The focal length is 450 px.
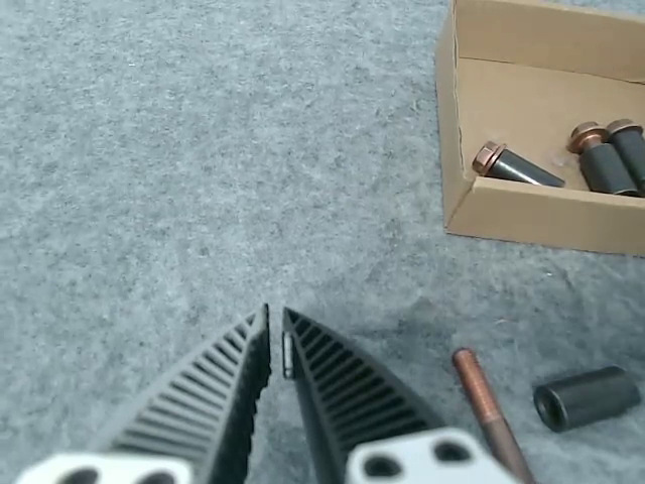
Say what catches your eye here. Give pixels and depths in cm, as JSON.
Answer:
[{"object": "sleeve", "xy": [585, 396], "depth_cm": 17.6}, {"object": "bolt", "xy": [484, 404], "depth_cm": 17.5}, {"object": "box", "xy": [544, 216], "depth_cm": 20.8}]

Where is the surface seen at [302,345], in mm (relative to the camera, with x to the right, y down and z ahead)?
(-5, 25, 114)

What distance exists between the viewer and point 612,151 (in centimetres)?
24.4

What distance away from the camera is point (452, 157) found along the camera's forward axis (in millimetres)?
226

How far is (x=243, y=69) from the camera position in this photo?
0.296 metres

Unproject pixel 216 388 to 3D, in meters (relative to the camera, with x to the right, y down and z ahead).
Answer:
(-0.022, 0.030, 0.095)

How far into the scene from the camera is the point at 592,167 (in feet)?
0.806

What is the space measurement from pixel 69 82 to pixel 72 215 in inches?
4.23

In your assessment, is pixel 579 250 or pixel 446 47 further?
pixel 446 47

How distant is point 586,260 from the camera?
0.742 ft

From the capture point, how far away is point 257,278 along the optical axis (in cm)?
21.0

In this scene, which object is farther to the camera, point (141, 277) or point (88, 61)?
point (88, 61)

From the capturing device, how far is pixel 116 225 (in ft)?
0.732

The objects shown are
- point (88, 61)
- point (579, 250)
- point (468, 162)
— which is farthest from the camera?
point (88, 61)

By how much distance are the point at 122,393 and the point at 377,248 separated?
0.127 metres

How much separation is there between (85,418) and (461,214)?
0.179 m

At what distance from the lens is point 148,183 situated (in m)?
0.240

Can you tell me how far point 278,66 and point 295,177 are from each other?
0.322 feet
